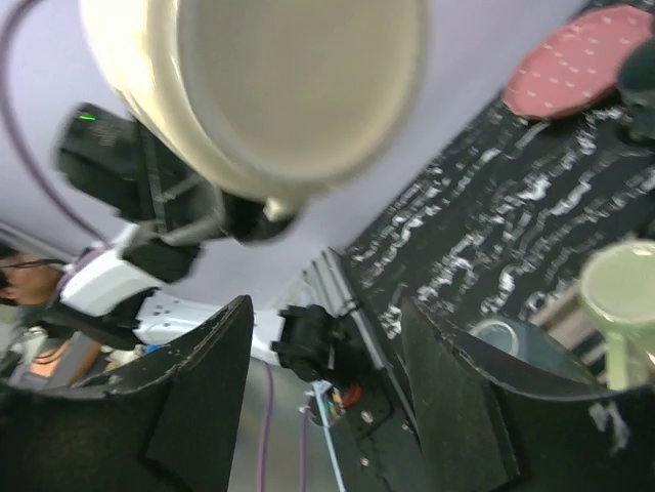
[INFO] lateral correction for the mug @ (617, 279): right
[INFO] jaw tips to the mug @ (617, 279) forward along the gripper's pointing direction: 106 millimeters
